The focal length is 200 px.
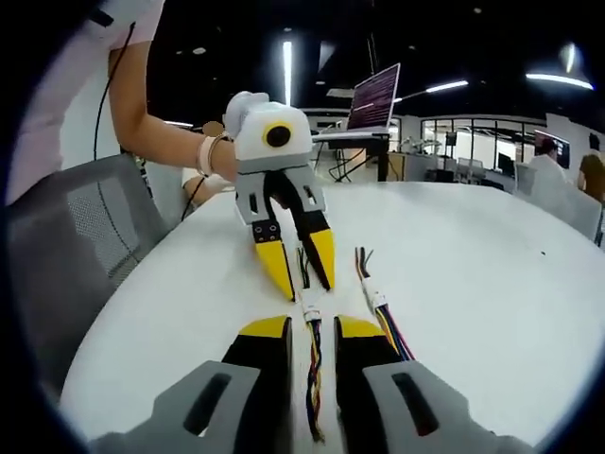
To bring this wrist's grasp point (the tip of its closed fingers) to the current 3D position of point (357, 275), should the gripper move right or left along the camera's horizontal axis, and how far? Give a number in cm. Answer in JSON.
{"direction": "right", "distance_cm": 3.3}

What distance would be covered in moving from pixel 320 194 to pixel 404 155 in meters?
4.826

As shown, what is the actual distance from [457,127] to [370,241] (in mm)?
6572

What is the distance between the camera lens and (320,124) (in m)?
5.368

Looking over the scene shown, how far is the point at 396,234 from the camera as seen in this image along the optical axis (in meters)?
0.253

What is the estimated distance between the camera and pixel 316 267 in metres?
0.172

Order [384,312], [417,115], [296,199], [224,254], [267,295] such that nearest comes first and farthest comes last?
[384,312]
[267,295]
[296,199]
[224,254]
[417,115]

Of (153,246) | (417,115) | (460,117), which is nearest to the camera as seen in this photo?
(153,246)

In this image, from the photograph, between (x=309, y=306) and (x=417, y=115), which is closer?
(x=309, y=306)

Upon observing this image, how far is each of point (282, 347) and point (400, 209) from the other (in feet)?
1.114

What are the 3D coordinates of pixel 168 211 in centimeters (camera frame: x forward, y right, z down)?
(75.2, -64.6, -8.6)

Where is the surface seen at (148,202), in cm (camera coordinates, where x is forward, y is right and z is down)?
(26.0, -27.6, -4.7)

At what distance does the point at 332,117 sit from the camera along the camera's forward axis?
527.9 cm

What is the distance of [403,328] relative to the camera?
11.5cm

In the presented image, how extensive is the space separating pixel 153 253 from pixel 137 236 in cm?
4.2

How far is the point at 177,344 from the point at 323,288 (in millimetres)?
126

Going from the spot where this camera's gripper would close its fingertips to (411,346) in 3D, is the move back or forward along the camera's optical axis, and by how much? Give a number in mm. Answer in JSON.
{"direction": "back", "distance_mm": 28}

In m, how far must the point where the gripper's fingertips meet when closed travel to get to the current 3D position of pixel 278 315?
0.036

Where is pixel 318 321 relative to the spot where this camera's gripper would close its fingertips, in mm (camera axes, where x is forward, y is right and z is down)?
(1, -5, 8)

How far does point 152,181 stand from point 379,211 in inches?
35.63

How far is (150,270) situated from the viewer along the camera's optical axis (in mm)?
181

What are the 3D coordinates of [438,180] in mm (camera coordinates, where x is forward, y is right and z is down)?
(3863, 3009, -1168)

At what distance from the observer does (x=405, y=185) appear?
0.556 meters

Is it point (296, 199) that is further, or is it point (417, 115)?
point (417, 115)

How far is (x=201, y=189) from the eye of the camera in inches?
30.41

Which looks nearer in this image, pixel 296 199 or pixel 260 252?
pixel 260 252

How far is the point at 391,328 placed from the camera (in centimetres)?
11.2
